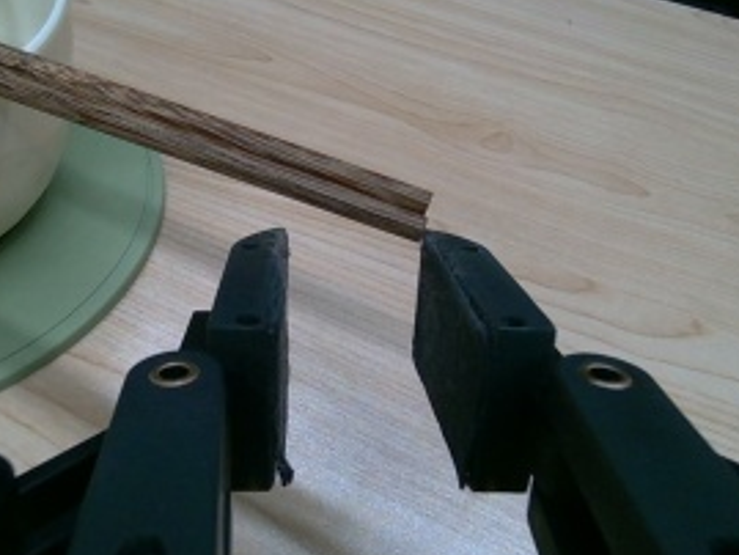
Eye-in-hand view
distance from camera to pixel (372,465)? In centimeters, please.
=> 15.1
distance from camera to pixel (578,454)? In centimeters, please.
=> 6.7
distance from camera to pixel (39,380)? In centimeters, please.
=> 15.0
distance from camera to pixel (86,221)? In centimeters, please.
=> 18.0
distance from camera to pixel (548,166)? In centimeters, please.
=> 23.9
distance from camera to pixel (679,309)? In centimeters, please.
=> 20.1
